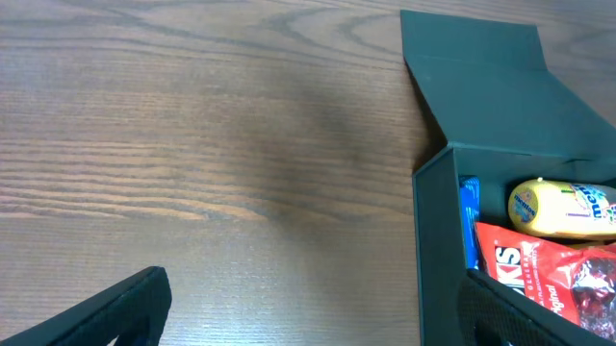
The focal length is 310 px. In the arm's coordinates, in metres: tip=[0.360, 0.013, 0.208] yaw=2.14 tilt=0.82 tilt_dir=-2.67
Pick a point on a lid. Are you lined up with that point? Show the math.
Lid: at (505, 109)
Going straight down, the gripper lands at: (284, 288)
Error right in the image ≈ 0.226 m
Error up in the image ≈ 0.179 m
Image right, in the arm's axes = (cos(yaw), sin(yaw)) = (cos(2.14), sin(2.14)) = (-0.539, 0.842)
Image up, in the arm's axes = (-sin(yaw), cos(yaw)) = (-0.842, -0.539)
Move = error right × image right + error up × image up = 0.226 × (-0.539, 0.842) + 0.179 × (-0.842, -0.539) = (-0.273, 0.094) m
Goal = tip + move = (0.360, 0.013) + (-0.273, 0.094) = (0.087, 0.107) m
Distance to move = √((-0.273)² + 0.094²) = 0.289 m
Lined up (within 0.02 m)? 0.289 ≥ 0.02, so no
